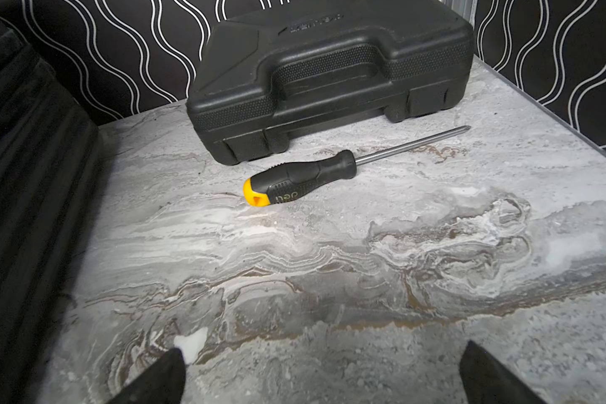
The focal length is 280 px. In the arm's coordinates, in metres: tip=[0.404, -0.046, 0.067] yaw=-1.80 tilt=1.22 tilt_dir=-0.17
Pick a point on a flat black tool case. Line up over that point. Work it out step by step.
Flat black tool case: at (328, 67)
Spot straight below the gripper: (351, 402)
Error right in the image ≈ -0.003 m
Error up in the image ≈ 0.224 m
Image right, in the arm's axes = (cos(yaw), sin(yaw)) = (cos(-1.80), sin(-1.80)) = (-0.227, -0.974)
Image up, in the arm's axes = (-sin(yaw), cos(yaw)) = (0.974, -0.227)
Move = error right × image right + error up × image up = -0.003 × (-0.227, -0.974) + 0.224 × (0.974, -0.227) = (0.219, -0.048) m
New position = tip + move = (0.404, -0.046) + (0.219, -0.048) = (0.623, -0.094) m
Distance to move = √(0.219² + (-0.048)²) = 0.224 m
Lined up already (within 0.02 m)? 0.224 ≥ 0.02, so no
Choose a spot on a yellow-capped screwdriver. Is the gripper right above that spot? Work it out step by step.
Yellow-capped screwdriver: at (298, 177)
Spot straight below the gripper: (351, 402)
Error right in the image ≈ -0.032 m
Error up in the image ≈ 0.132 m
Image right, in the arm's axes = (cos(yaw), sin(yaw)) = (cos(-1.80), sin(-1.80)) = (-0.227, -0.974)
Image up, in the arm's axes = (-sin(yaw), cos(yaw)) = (0.974, -0.227)
Move = error right × image right + error up × image up = -0.032 × (-0.227, -0.974) + 0.132 × (0.974, -0.227) = (0.136, 0.001) m
New position = tip + move = (0.404, -0.046) + (0.136, 0.001) = (0.540, -0.045) m
Distance to move = √(0.136² + 0.001²) = 0.136 m
Lined up (within 0.02 m)? 0.136 ≥ 0.02, so no
